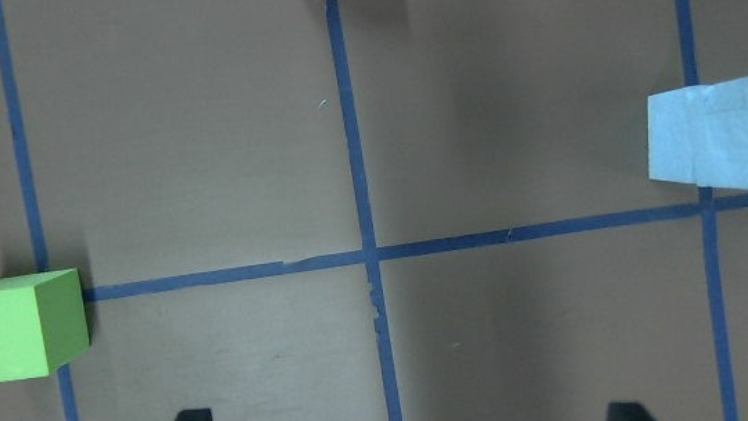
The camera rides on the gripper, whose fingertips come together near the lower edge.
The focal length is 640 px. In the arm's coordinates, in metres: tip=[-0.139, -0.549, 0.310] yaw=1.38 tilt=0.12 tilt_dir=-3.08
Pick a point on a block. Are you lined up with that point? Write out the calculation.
Block: at (17, 328)
Going straight down, the gripper lands at: (390, 267)
Error right in the picture ~ -0.246 m
Error up in the picture ~ -0.028 m
Picture right, in the arm's axes = (cos(yaw), sin(yaw)) = (cos(1.38), sin(1.38)) = (0.190, 0.982)
Picture up, in the arm's axes = (-sin(yaw), cos(yaw)) = (-0.982, 0.190)
Move = error right * picture right + error up * picture up = -0.246 * (0.190, 0.982) + (-0.028) * (-0.982, 0.190) = (-0.019, -0.247) m
Target = tip + move = (-0.139, -0.549) + (-0.019, -0.247) = (-0.158, -0.796) m
Distance to move = sqrt((-0.019)**2 + (-0.247)**2) = 0.248 m
Lined up (within 0.02 m)? 0.248 >= 0.02, so no
